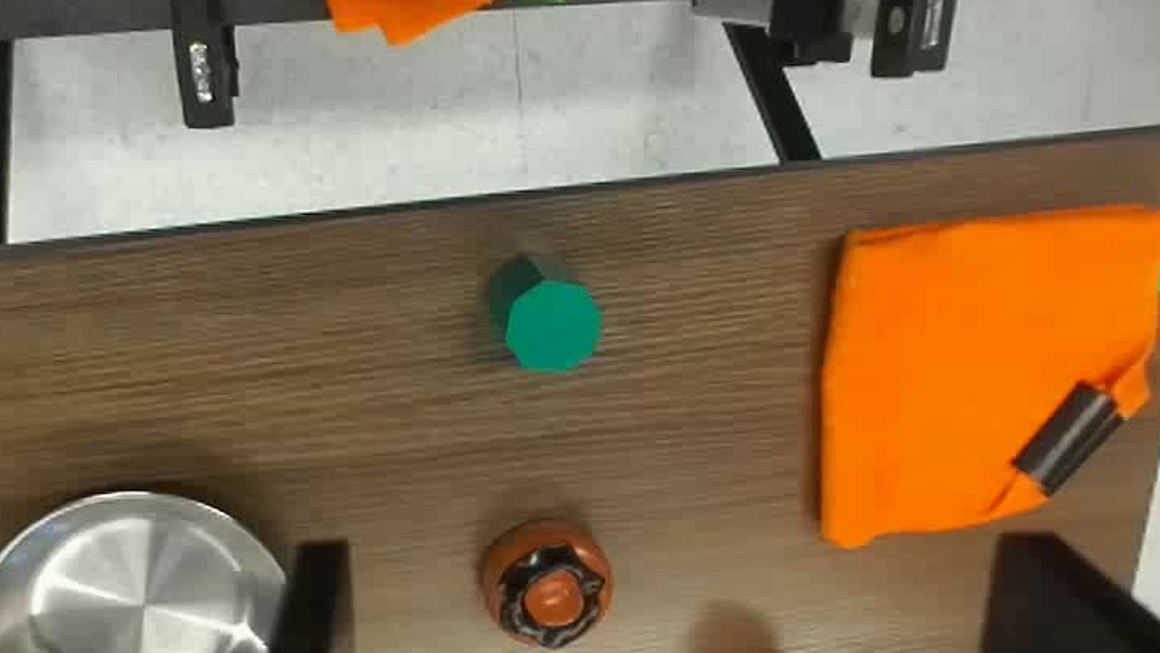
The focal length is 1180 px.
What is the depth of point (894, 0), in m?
0.445
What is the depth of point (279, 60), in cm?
110.7
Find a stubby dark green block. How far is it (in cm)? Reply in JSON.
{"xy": [546, 313], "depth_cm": 47.4}
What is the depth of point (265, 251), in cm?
47.9
